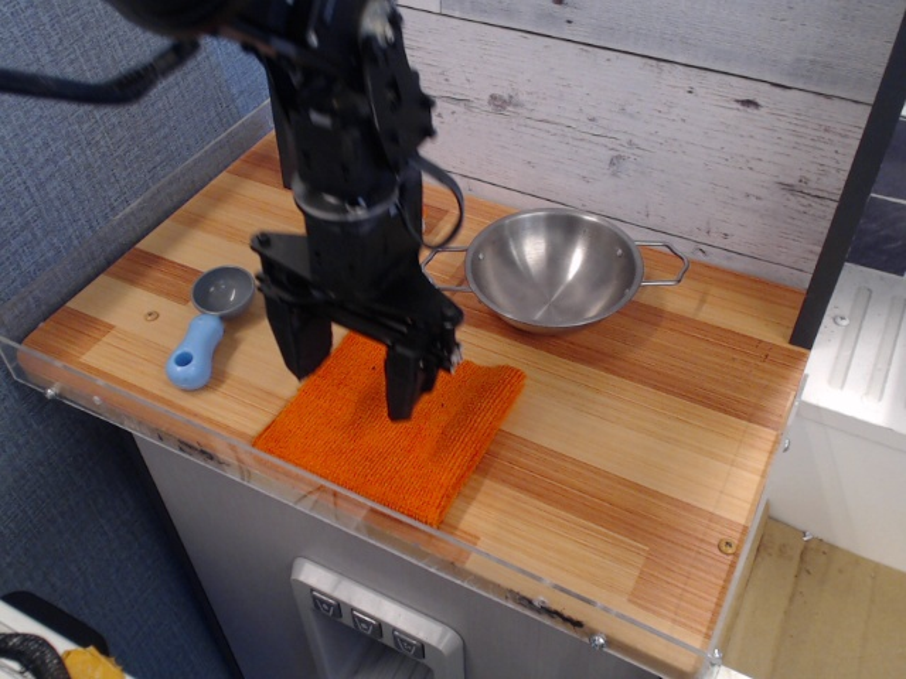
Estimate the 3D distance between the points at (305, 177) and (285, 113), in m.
0.024
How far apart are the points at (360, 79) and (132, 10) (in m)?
0.110
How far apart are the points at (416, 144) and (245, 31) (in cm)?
9.8
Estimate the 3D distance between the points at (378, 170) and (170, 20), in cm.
11.5
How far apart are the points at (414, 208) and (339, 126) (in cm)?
6.8
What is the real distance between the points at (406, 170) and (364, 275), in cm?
4.4
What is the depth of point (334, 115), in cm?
29.7
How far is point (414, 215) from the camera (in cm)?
35.8
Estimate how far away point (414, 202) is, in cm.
35.4
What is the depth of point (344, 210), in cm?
31.5
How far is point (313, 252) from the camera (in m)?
0.345
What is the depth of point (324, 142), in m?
0.303
